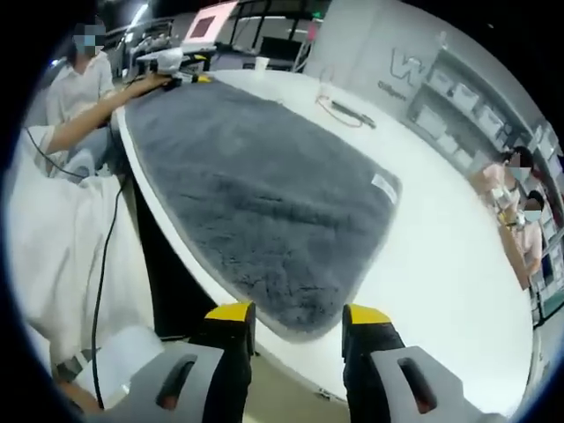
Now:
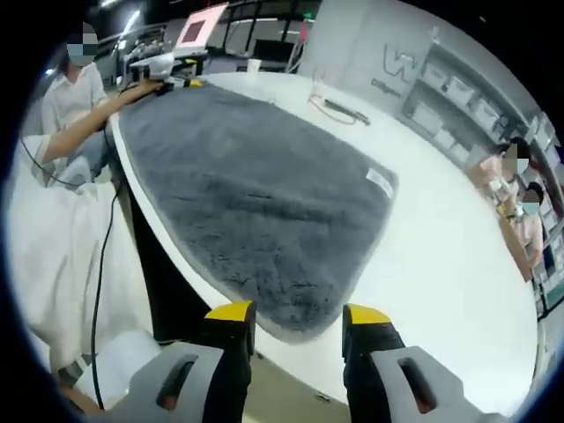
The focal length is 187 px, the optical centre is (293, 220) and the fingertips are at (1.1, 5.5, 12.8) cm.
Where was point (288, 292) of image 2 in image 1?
[295, 294]
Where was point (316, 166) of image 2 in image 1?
[325, 169]
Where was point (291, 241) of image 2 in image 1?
[300, 245]
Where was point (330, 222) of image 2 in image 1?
[336, 226]
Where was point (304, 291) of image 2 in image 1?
[310, 294]
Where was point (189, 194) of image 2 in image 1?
[198, 193]
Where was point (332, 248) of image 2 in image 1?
[338, 253]
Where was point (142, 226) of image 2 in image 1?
[148, 222]
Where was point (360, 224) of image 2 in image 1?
[366, 229]
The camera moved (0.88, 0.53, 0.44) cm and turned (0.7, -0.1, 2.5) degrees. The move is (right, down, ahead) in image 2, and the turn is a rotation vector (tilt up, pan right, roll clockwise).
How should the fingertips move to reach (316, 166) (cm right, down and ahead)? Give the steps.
Match in image 1: (325, 169)
Lens distortion: small
Corrected for the turn = (325, 169) rotated by (-0.7, 0.1, -2.5) degrees = (323, 170)
Shift in x = 323 - 316 = 7 px, too small to triangulate
Depth: about 24.5 cm
Right of the camera: about 3.2 cm
Down from the camera: about -7.3 cm
From the fingertips = (right, down, depth) - fingertips = (3.2, -7.3, 24.5) - (1.1, 5.5, 12.8) = (2.1, -12.8, 11.7) cm
Between the fingers? no
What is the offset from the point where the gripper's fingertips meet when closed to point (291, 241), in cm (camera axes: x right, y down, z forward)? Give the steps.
Match in image 1: (300, 245)
Lens distortion: small
Corrected for the turn = (300, 245) rotated by (-0.7, 0.1, -2.5) degrees = (301, 247)
Shift in x = 301 - 291 = 10 px
Pixels from centre = 301 - 293 = 8 px
Depth = (focal length * move right - pixels from centre * move ahead) / shift = (187 * 0.88 - 8 * 0.44) / 10 = (164.56 - 3.52) / 10 = 161.04 / 10 = 16.1 cm
Right of the camera = (x - centre x) * depth / focal length = (291 - 293) * 16.1 / 187 = -0.2 cm
Down from the camera = (y - centre y) * depth / focal length = (241 - 220) * 16.1 / 187 = 1.8 cm
From the fingertips = (right, down, depth) - fingertips = (-0.2, 1.8, 16.1) - (1.1, 5.5, 12.8) = (-1.3, -3.7, 3.3) cm
Between the fingers? no
